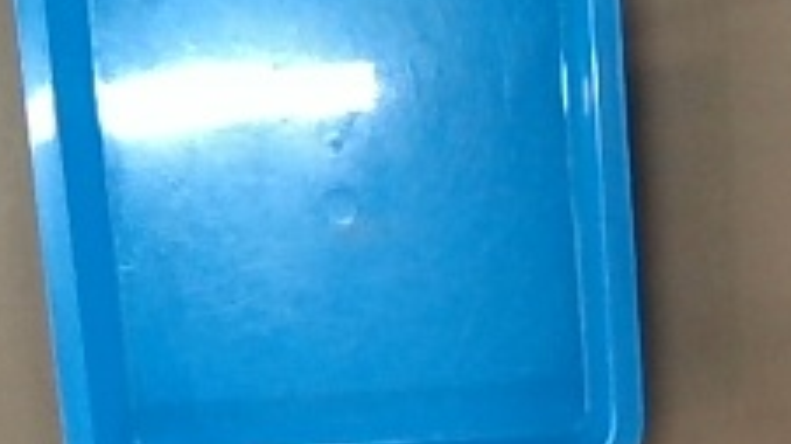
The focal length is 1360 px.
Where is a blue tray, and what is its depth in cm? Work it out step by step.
Position in the image: (323, 22)
Edge pixels: (34, 151), (624, 106)
Span in pixels = sqrt((624 - 34)^2 + (151 - 106)^2) = 592 px
Physical span ≈ 26.1 cm
Depth = focal length * physical span / span in pixels = 1360 * 26.1 / 592 = 60.0 cm
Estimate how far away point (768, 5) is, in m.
0.605
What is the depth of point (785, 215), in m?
0.618
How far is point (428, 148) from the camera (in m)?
0.619
